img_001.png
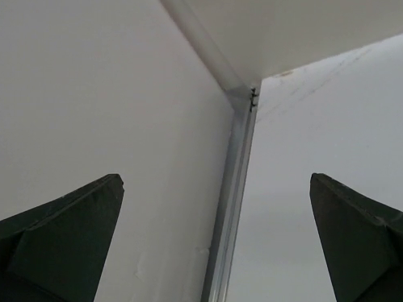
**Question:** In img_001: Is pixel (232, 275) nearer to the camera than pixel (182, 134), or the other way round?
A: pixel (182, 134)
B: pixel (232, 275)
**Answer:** B

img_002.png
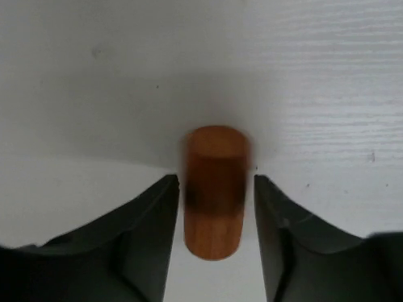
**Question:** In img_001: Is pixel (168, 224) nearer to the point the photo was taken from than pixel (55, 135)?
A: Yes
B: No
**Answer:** B

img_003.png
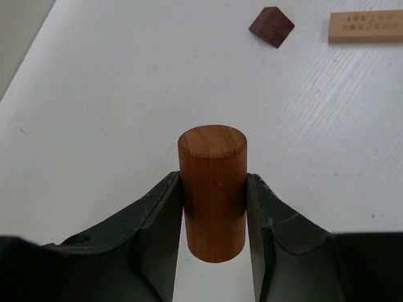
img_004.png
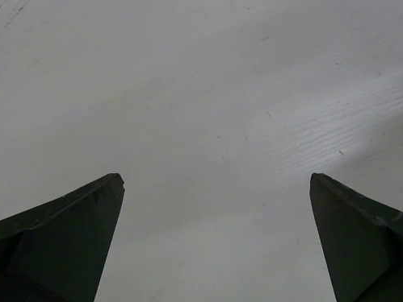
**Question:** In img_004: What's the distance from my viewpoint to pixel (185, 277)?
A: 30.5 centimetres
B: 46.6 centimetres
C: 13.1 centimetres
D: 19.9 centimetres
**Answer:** A

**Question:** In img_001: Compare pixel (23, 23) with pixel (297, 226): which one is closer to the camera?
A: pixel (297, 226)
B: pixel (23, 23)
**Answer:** B

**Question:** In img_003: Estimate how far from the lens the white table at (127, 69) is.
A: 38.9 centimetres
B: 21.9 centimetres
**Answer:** A

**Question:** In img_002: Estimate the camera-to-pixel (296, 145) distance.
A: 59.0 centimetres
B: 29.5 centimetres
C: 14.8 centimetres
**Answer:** C

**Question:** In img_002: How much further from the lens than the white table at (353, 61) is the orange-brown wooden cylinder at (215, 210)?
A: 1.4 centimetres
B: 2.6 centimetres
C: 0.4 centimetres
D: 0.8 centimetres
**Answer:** B

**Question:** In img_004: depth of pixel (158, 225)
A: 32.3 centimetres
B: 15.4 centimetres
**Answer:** A

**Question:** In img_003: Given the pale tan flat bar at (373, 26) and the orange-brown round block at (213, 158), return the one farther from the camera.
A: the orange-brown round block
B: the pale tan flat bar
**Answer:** B

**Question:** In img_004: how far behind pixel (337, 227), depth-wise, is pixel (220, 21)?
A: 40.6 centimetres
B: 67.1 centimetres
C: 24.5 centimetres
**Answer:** C

